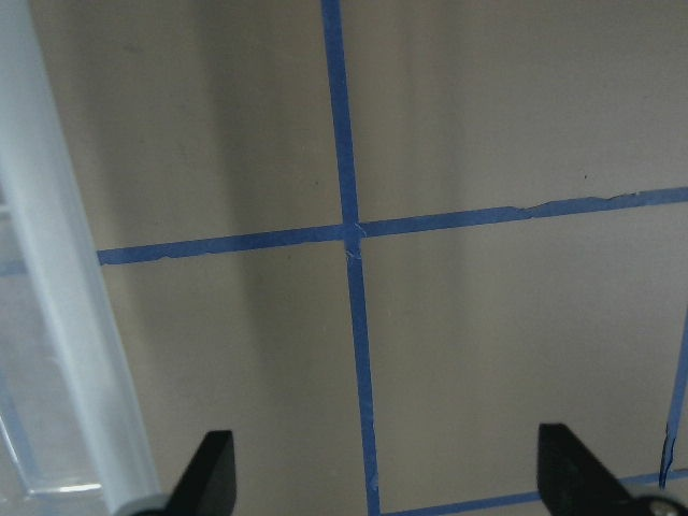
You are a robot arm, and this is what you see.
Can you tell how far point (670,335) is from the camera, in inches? Point (670,335) sits about 14.1 in away.
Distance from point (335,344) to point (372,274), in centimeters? They're about 5.5 cm apart.
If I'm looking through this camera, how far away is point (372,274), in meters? It's 0.321 m away.
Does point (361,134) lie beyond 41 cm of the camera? nope
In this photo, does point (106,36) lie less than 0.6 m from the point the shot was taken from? yep
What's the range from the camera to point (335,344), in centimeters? Depth: 33.5 cm.
